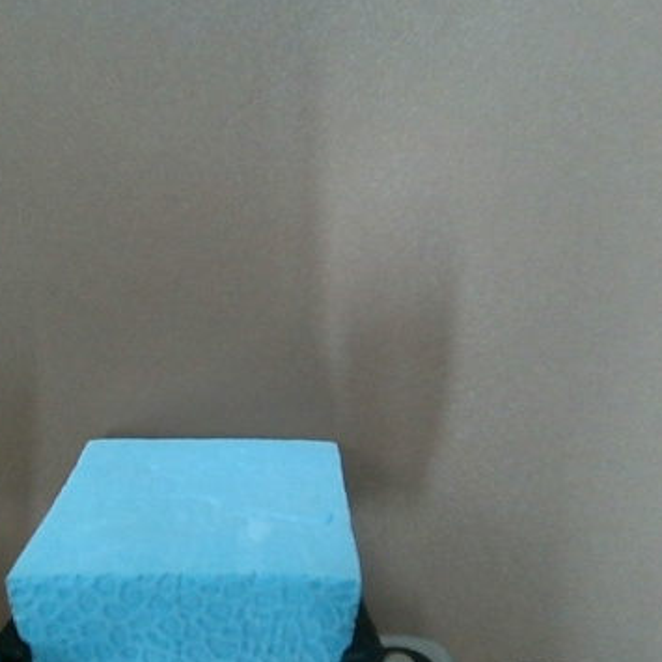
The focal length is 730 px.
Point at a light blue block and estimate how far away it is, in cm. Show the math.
Position in the image: (185, 586)
Opposite edges: (13, 615), (355, 615)
Apparent size = 355 - 13 = 342 px
Physical size ~ 5.8 cm
Distance = focal length * physical size / apparent size = 730 * 5.8 / 342 = 12.4 cm
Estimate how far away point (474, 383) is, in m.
0.166
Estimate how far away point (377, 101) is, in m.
0.155
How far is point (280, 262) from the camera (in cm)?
16.4
